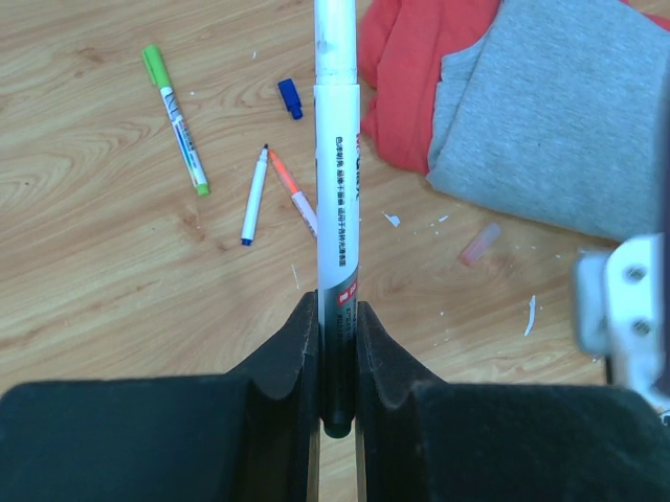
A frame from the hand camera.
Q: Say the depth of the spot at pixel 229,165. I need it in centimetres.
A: ~34.8 centimetres.
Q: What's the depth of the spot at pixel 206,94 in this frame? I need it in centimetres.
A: ~35.5 centimetres.
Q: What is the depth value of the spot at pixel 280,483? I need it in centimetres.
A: ~6.3 centimetres.
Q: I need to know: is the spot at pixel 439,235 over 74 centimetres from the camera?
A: No.
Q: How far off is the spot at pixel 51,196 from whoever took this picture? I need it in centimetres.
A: ~34.5 centimetres.
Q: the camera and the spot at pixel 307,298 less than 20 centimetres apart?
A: Yes.
